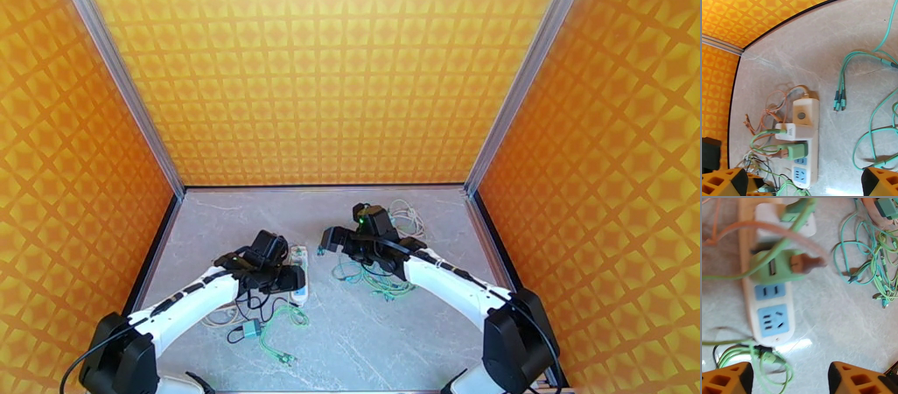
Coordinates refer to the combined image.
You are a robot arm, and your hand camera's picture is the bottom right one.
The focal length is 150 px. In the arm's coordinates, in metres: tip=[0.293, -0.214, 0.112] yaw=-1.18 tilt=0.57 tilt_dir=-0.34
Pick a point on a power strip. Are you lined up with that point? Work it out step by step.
Power strip: at (773, 323)
Going straight down, the gripper lands at: (763, 333)
Error right in the picture ≈ 0.011 m
Error up in the picture ≈ 0.011 m
Picture right, in the arm's axes = (cos(yaw), sin(yaw)) = (cos(-1.18), sin(-1.18)) = (0.381, -0.925)
Picture up, in the arm's axes = (-sin(yaw), cos(yaw)) = (0.925, 0.381)
Move = error right * picture right + error up * picture up = 0.011 * (0.381, -0.925) + 0.011 * (0.925, 0.381) = (0.014, -0.006) m
Target = tip + move = (0.293, -0.214) + (0.014, -0.006) = (0.307, -0.220) m
Length of the move = sqrt(0.014^2 + (-0.006)^2) = 0.015 m
Lined up (within 0.02 m)? 0.015 < 0.02, so yes
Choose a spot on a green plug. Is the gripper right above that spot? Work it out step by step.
Green plug: at (774, 266)
Going straight down, the gripper lands at: (763, 333)
Error right in the picture ≈ 0.000 m
Error up in the picture ≈ 0.067 m
Picture right, in the arm's axes = (cos(yaw), sin(yaw)) = (cos(-1.18), sin(-1.18)) = (0.381, -0.925)
Picture up, in the arm's axes = (-sin(yaw), cos(yaw)) = (0.925, 0.381)
Move = error right * picture right + error up * picture up = 0.000 * (0.381, -0.925) + 0.067 * (0.925, 0.381) = (0.062, 0.026) m
Target = tip + move = (0.293, -0.214) + (0.062, 0.026) = (0.355, -0.188) m
Length of the move = sqrt(0.062^2 + 0.026^2) = 0.067 m
Lined up (within 0.02 m)? 0.067 >= 0.02, so no
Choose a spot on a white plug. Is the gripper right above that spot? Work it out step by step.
White plug: at (765, 213)
Going straight down, the gripper lands at: (763, 333)
Error right in the picture ≈ -0.012 m
Error up in the picture ≈ 0.107 m
Picture right, in the arm's axes = (cos(yaw), sin(yaw)) = (cos(-1.18), sin(-1.18)) = (0.381, -0.925)
Picture up, in the arm's axes = (-sin(yaw), cos(yaw)) = (0.925, 0.381)
Move = error right * picture right + error up * picture up = -0.012 * (0.381, -0.925) + 0.107 * (0.925, 0.381) = (0.094, 0.052) m
Target = tip + move = (0.293, -0.214) + (0.094, 0.052) = (0.387, -0.162) m
Length of the move = sqrt(0.094^2 + 0.052^2) = 0.107 m
Lined up (within 0.02 m)? 0.107 >= 0.02, so no
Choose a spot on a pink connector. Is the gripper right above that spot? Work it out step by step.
Pink connector: at (806, 261)
Going straight down, the gripper lands at: (763, 333)
Error right in the picture ≈ 0.014 m
Error up in the picture ≈ 0.069 m
Picture right, in the arm's axes = (cos(yaw), sin(yaw)) = (cos(-1.18), sin(-1.18)) = (0.381, -0.925)
Picture up, in the arm's axes = (-sin(yaw), cos(yaw)) = (0.925, 0.381)
Move = error right * picture right + error up * picture up = 0.014 * (0.381, -0.925) + 0.069 * (0.925, 0.381) = (0.069, 0.013) m
Target = tip + move = (0.293, -0.214) + (0.069, 0.013) = (0.362, -0.201) m
Length of the move = sqrt(0.069^2 + 0.013^2) = 0.070 m
Lined up (within 0.02 m)? 0.070 >= 0.02, so no
